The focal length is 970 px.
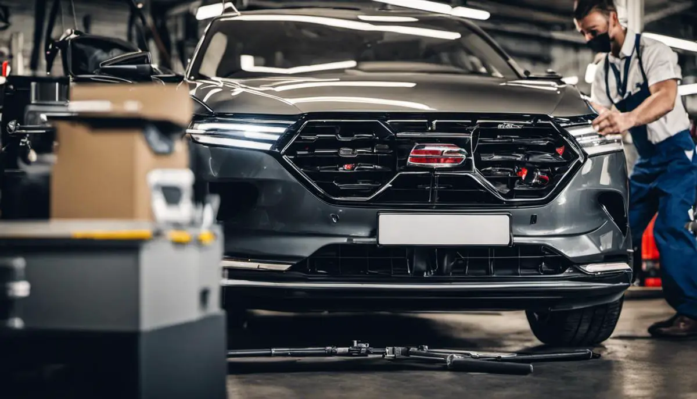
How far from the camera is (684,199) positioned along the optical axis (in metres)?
4.93

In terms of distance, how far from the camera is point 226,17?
5.09 meters

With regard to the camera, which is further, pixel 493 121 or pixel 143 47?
pixel 143 47

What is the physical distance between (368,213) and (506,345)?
1.37m

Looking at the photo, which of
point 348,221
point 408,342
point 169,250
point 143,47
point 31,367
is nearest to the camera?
point 169,250

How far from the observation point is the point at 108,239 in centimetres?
218

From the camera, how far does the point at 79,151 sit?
240 cm

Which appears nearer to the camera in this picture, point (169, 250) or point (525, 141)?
point (169, 250)

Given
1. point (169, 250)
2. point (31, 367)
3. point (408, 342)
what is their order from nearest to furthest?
1. point (169, 250)
2. point (31, 367)
3. point (408, 342)

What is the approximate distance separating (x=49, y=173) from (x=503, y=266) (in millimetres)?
1937

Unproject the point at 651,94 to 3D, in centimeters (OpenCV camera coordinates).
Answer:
(156, -54, 499)

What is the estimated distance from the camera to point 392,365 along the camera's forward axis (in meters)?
3.95

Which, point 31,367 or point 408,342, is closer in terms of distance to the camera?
point 31,367

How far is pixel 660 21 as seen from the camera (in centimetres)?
1864

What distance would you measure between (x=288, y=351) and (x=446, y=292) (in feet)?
2.21

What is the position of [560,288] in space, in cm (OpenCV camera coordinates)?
(84, 35, 384)

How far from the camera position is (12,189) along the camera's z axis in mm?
2969

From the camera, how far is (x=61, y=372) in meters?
2.88

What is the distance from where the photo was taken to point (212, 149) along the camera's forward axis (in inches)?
148

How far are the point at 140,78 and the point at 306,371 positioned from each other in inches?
58.1

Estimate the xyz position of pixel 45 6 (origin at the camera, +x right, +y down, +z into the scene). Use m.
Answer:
(-2.41, -1.53, 7.69)

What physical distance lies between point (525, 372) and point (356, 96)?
1.28 m

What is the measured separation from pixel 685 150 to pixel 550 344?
1261 mm
